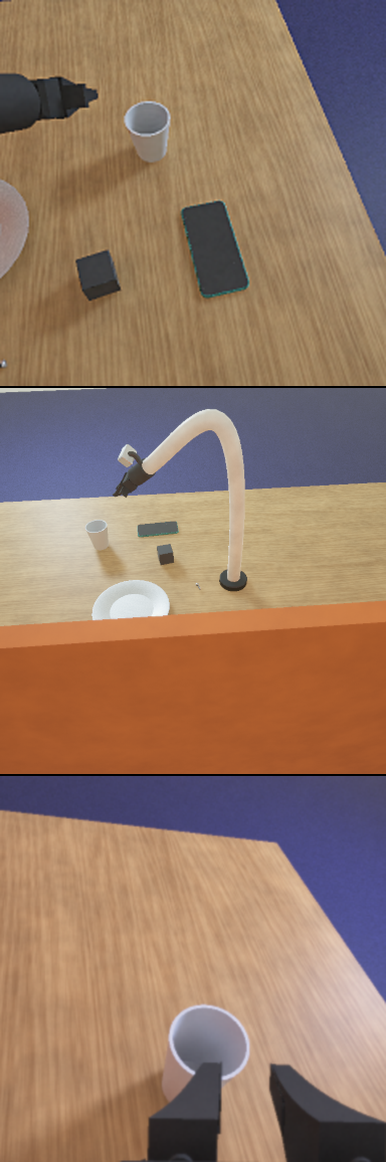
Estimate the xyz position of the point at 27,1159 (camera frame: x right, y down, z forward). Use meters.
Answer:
(-0.134, 0.154, 0.357)

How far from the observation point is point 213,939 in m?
0.585

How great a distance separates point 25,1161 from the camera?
0.356 metres

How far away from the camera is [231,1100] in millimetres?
430

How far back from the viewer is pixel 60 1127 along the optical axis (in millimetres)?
377

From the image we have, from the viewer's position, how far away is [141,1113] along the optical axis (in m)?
0.401

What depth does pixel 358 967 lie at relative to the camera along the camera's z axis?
62.9 centimetres

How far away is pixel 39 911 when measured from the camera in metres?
0.535

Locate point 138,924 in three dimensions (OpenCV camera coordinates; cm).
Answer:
(-7.6, -6.5, 56.5)

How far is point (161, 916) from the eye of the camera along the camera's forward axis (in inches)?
23.21

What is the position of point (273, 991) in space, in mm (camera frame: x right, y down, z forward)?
(116, 30, 546)

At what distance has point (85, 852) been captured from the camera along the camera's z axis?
0.644m
